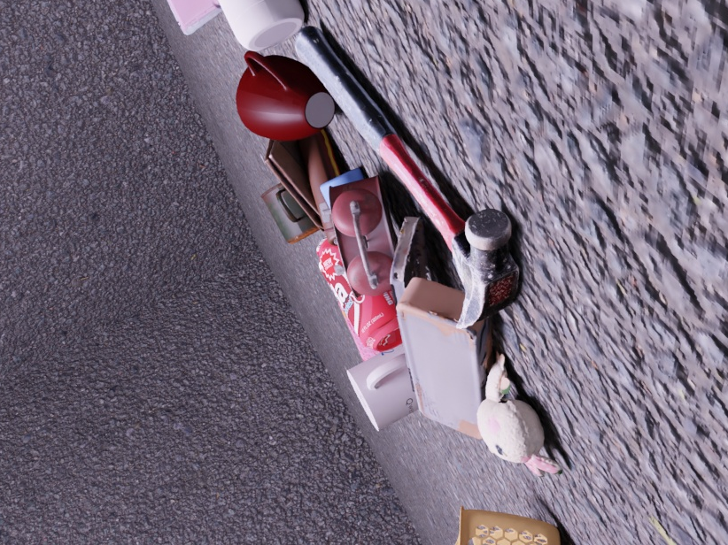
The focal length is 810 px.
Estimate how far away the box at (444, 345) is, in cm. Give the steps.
Opposite edges: (420, 218), (461, 432)
True span ~ 20.2 cm
Span in the image = sqrt((461 - 420)**2 + (432 - 218)**2) = 218 px
Depth = focal length * true span / span in the image = 810 * 20.2 / 218 = 75.1 cm
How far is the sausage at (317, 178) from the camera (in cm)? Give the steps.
Opposite edges: (317, 134), (334, 243)
True span ~ 12.5 cm
Span in the image = sqrt((334 - 317)**2 + (243 - 134)**2) = 110 px
Depth = focal length * true span / span in the image = 810 * 12.5 / 110 = 92.0 cm
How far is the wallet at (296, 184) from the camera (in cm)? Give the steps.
Opposite edges: (295, 141), (315, 225)
True span ~ 10.2 cm
Span in the image = sqrt((315 - 295)**2 + (225 - 141)**2) = 86 px
Depth = focal length * true span / span in the image = 810 * 10.2 / 86 = 96.1 cm
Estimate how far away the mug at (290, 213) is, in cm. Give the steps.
Opposite edges: (266, 190), (305, 237)
True span ~ 8.6 cm
Span in the image = sqrt((305 - 266)**2 + (237 - 190)**2) = 61 px
Depth = focal length * true span / span in the image = 810 * 8.6 / 61 = 114.2 cm
